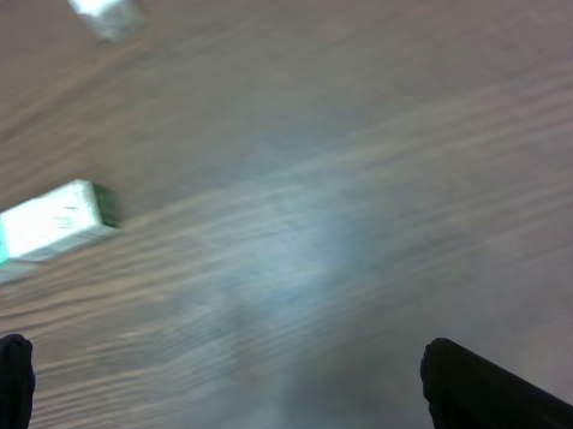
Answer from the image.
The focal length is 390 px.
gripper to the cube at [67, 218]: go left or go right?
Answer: Left, as far as I can tell.
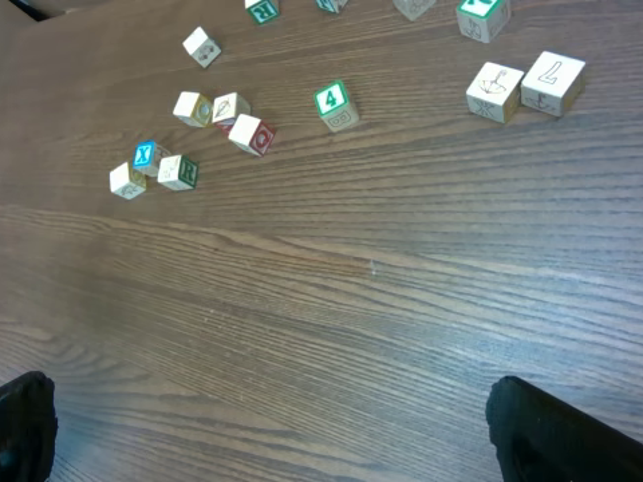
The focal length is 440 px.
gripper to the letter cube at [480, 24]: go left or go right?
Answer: Right, as far as I can tell.
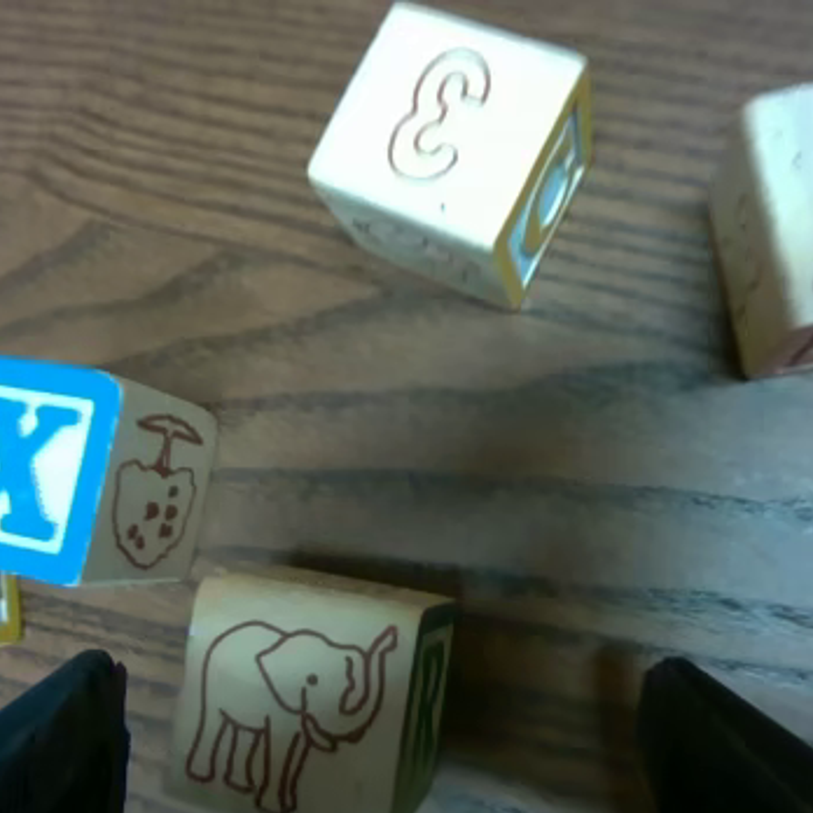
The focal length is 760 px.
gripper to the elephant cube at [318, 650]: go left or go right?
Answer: Left, as far as I can tell.
